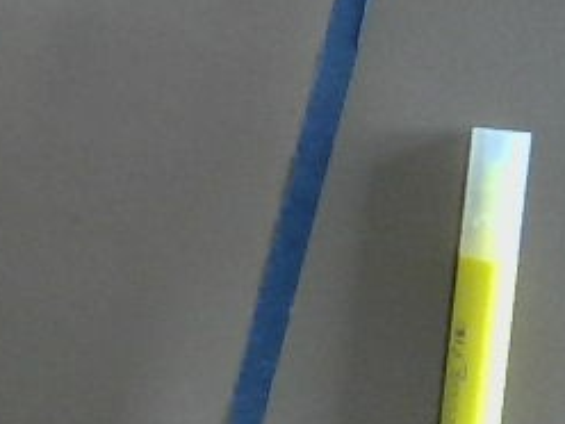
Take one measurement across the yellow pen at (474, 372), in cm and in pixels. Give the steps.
Actual span ≈ 1.5 cm
Opposite edges: (447, 370), (503, 376)
Span in pixels = √((503 - 447)² + (376 - 370)²) = 56 px
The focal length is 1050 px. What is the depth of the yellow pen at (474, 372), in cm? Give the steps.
Depth = focal length · actual span / span in pixels = 1050 · 1.5 / 56 = 28.1 cm
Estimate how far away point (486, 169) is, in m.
0.29
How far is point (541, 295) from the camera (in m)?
0.30
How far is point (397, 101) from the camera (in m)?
0.30
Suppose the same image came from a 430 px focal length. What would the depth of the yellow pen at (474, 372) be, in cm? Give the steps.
Depth = focal length · actual span / span in pixels = 430 · 1.5 / 56 = 11.5 cm
